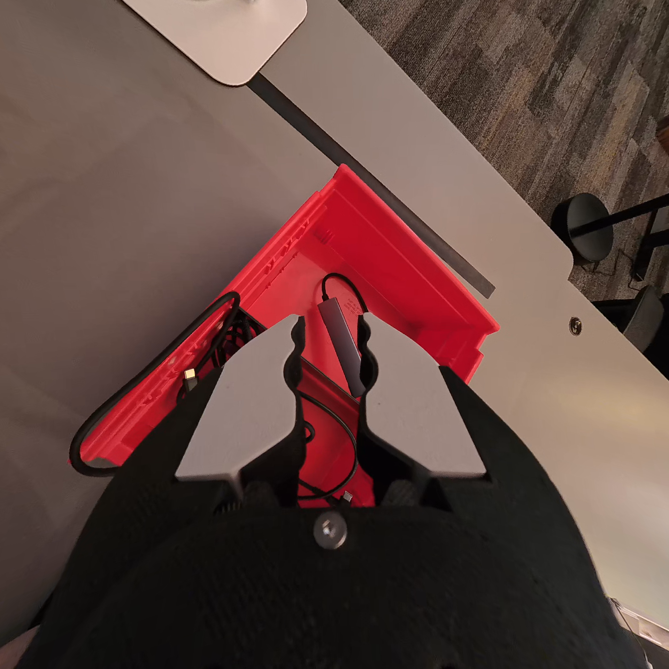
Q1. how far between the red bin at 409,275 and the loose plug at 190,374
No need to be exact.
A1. Close to 22 cm.

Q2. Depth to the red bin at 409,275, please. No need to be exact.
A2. 29 cm from the camera.

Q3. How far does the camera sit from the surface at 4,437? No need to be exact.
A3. Roughly 23 cm.

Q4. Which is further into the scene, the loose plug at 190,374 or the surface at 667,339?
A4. The surface at 667,339 is more distant.

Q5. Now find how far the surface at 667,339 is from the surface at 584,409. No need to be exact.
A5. Approximately 61 cm.

